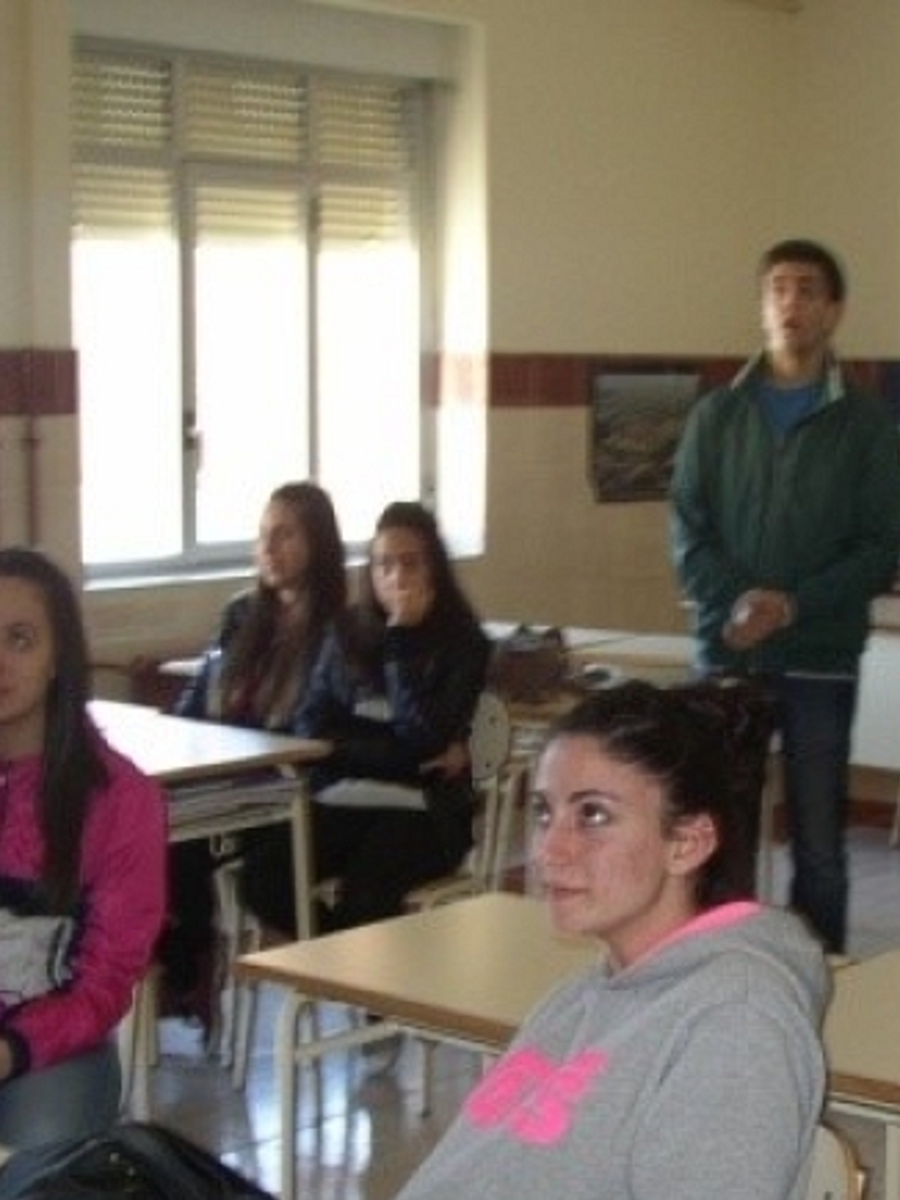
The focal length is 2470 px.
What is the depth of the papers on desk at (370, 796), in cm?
524.6
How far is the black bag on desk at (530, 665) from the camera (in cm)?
598.4
